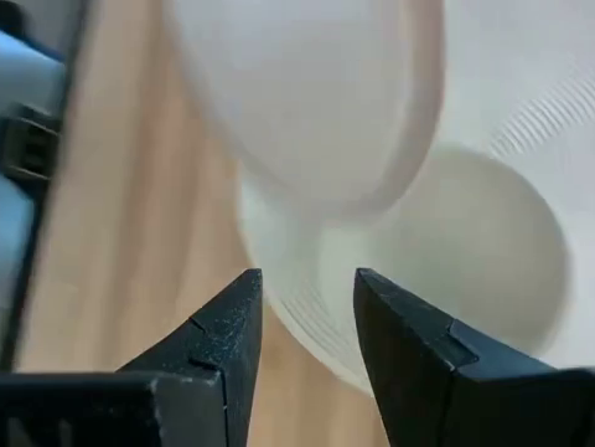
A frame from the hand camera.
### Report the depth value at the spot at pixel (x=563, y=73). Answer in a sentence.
The depth of the spot at pixel (x=563, y=73) is 33.0 cm.

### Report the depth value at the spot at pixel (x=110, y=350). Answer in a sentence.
The depth of the spot at pixel (x=110, y=350) is 33.3 cm.

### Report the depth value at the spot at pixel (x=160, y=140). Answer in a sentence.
The depth of the spot at pixel (x=160, y=140) is 35.9 cm.

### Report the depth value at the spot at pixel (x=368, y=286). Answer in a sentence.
The depth of the spot at pixel (x=368, y=286) is 9.9 cm.

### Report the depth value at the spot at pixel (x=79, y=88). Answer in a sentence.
The depth of the spot at pixel (x=79, y=88) is 37.7 cm.

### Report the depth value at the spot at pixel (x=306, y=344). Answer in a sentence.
The depth of the spot at pixel (x=306, y=344) is 31.5 cm.

